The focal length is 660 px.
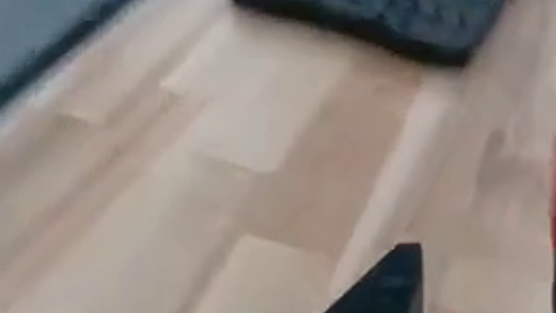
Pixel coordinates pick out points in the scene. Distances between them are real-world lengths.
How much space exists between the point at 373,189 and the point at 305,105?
0.069 meters

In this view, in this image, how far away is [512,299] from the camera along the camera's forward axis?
0.839 ft

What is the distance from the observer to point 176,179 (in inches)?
12.53

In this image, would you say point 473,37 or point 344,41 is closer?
point 473,37

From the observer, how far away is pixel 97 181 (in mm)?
320

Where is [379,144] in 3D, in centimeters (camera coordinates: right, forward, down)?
(5.0, 32.6, -0.6)

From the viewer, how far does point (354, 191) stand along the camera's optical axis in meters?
0.304

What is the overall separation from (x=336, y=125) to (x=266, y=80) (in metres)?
0.052

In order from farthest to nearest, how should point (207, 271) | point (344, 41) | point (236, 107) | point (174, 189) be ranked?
point (344, 41) > point (236, 107) > point (174, 189) > point (207, 271)

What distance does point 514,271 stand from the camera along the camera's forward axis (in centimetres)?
26.5

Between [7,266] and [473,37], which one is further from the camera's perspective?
[473,37]

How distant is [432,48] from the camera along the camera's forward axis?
360mm

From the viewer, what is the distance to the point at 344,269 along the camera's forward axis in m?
0.274

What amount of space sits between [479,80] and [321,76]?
0.287ft

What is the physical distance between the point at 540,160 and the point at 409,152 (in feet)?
0.215

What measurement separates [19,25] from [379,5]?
61.56 inches

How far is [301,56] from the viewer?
38.2cm

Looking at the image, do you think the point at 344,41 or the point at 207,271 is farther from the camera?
the point at 344,41

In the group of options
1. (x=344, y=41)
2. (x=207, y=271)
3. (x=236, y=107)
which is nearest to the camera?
(x=207, y=271)

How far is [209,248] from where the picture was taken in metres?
0.287

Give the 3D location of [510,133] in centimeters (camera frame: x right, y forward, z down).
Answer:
(11.9, 32.6, -1.2)

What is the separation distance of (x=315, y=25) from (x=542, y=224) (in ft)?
0.609

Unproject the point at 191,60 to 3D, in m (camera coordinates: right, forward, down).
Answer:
(-0.045, 0.383, -0.053)
